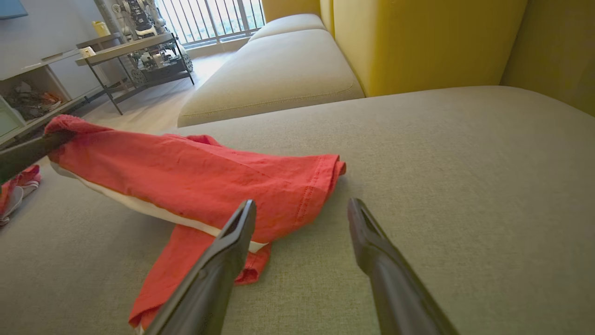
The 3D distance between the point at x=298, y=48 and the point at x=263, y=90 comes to 19.4 in.
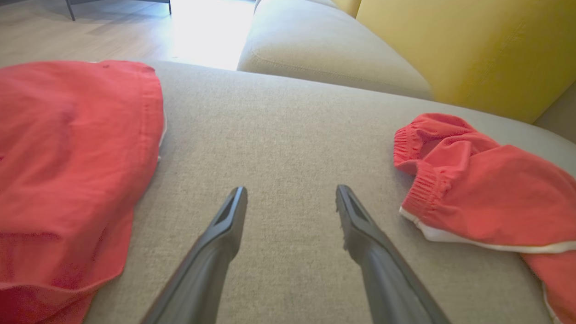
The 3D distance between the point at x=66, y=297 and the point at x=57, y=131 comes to 4.0 in.
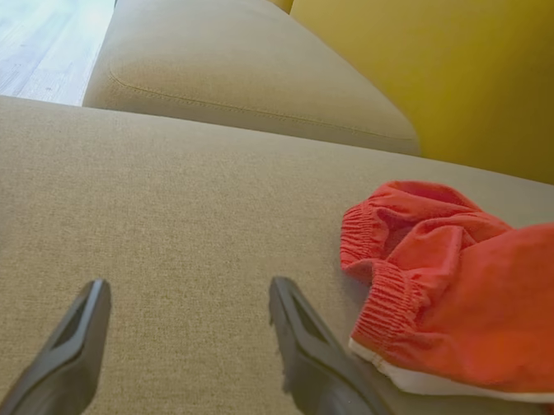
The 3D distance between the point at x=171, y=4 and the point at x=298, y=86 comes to 19.2 in.
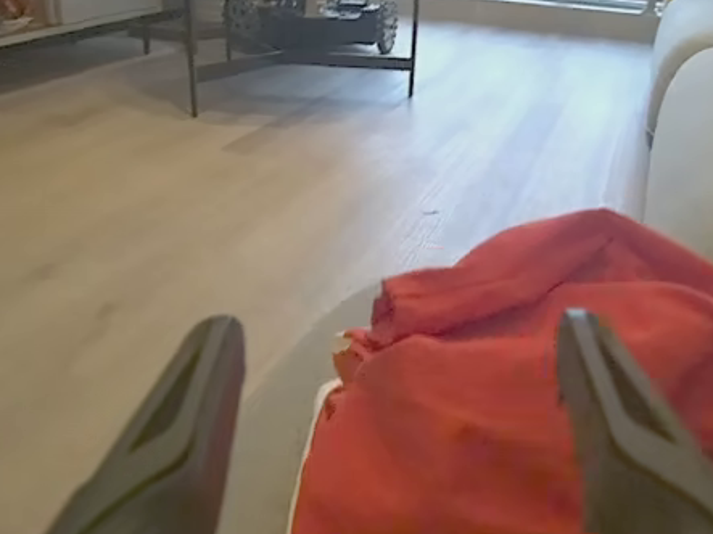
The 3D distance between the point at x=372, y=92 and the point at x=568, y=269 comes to 90.7 in.
